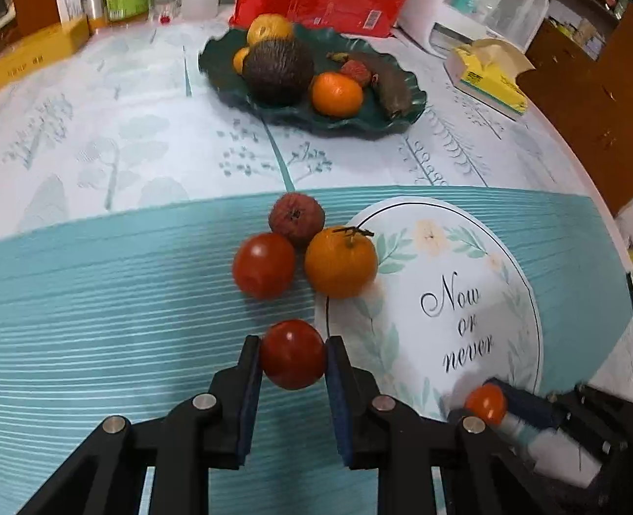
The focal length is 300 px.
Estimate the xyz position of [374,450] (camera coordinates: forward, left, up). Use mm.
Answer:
(65, -16, -49)

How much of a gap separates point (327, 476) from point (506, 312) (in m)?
0.176

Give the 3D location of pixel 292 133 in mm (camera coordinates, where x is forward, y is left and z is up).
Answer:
(232, 18, 101)

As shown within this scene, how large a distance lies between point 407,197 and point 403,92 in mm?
108

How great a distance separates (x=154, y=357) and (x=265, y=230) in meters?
0.099

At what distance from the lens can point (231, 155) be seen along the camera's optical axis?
0.677ft

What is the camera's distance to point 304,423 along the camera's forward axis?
0.136 metres

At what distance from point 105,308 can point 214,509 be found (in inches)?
4.85

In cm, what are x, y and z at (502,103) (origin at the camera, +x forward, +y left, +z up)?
(37.7, -31.1, 25.2)

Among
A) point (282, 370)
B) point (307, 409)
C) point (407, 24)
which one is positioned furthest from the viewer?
point (407, 24)

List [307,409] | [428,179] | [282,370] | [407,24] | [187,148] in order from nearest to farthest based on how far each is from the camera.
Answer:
[282,370]
[307,409]
[187,148]
[428,179]
[407,24]

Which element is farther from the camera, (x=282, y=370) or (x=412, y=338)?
(x=412, y=338)

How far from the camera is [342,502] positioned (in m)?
0.118

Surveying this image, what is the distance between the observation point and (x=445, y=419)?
152 mm

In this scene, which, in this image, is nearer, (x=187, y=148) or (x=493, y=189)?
(x=187, y=148)

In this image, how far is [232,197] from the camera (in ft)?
0.620

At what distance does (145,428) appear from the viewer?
65mm

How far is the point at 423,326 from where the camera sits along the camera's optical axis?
0.582 feet

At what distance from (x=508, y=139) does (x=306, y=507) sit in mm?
473

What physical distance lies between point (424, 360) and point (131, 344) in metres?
0.168

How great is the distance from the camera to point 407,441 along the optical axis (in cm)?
6.3

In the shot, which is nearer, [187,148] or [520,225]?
[187,148]

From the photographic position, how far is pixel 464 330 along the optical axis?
7.22 inches
